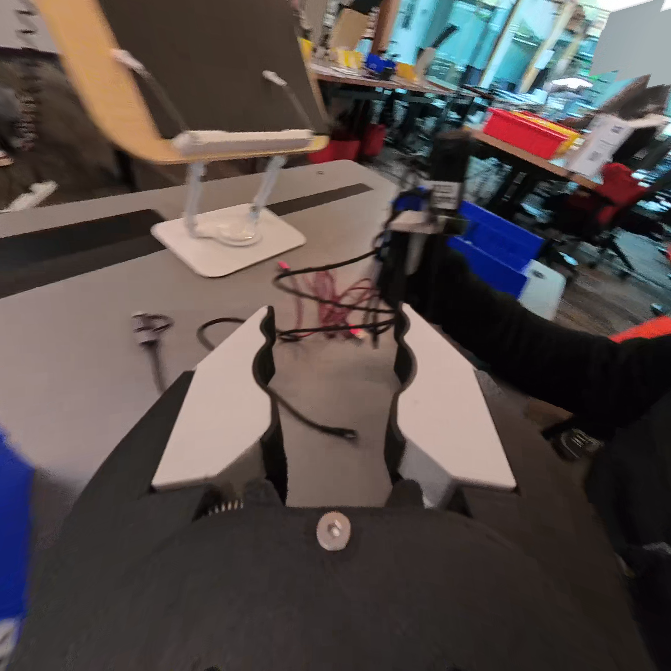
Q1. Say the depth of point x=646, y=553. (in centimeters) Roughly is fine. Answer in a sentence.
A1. I'd say 21 cm.

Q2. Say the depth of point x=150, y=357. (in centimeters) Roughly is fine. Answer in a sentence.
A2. I'd say 33 cm.

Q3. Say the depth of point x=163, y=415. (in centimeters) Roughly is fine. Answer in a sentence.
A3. I'd say 8 cm.

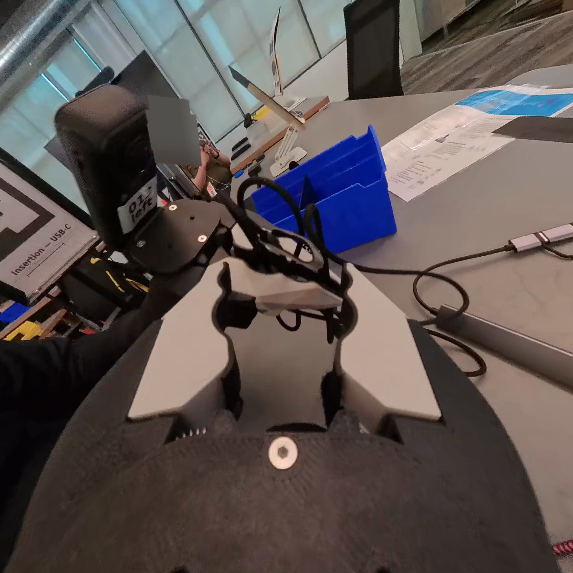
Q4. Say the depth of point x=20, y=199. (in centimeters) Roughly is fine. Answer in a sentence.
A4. I'd say 52 cm.

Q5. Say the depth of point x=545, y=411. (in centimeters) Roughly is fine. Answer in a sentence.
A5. I'd say 16 cm.

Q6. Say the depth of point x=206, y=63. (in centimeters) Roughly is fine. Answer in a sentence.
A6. I'd say 376 cm.

